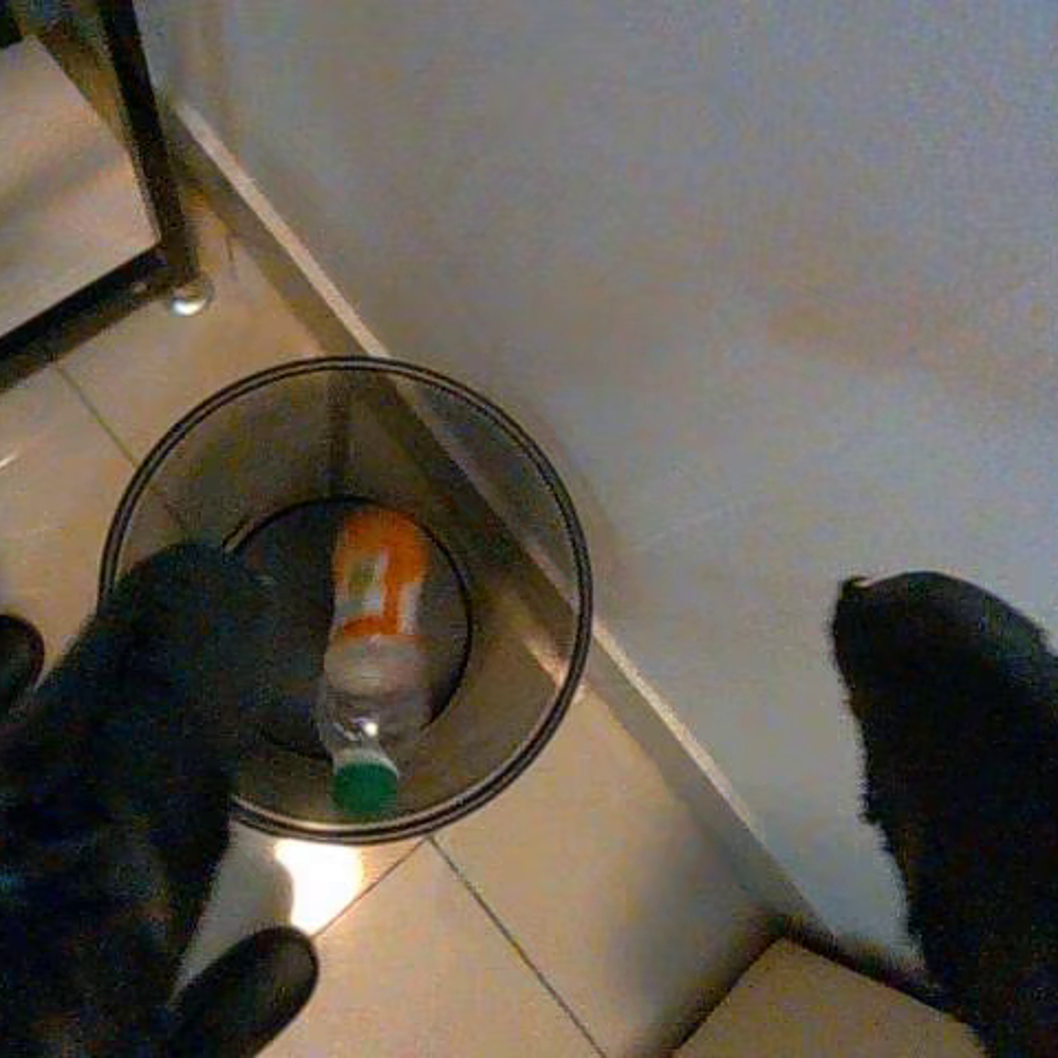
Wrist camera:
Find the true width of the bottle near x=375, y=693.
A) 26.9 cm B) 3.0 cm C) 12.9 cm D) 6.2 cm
D
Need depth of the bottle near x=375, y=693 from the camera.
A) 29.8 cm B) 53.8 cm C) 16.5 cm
B
